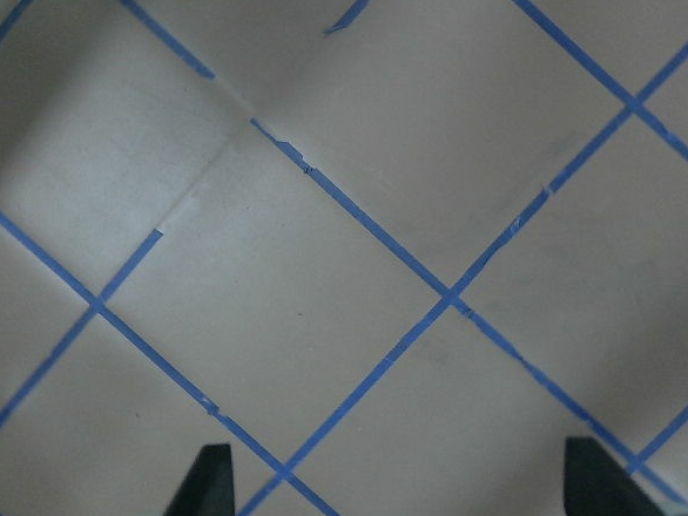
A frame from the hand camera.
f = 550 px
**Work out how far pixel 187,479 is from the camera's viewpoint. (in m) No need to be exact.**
around 0.13 metres

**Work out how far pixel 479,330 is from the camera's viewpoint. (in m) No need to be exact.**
around 0.51 metres

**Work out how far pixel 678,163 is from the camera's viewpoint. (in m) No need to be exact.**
around 0.48 metres

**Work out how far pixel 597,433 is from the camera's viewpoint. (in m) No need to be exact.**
around 0.51 metres

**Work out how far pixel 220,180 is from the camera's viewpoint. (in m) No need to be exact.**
around 0.52 metres

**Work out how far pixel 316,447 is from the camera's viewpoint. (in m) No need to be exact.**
around 0.54 metres

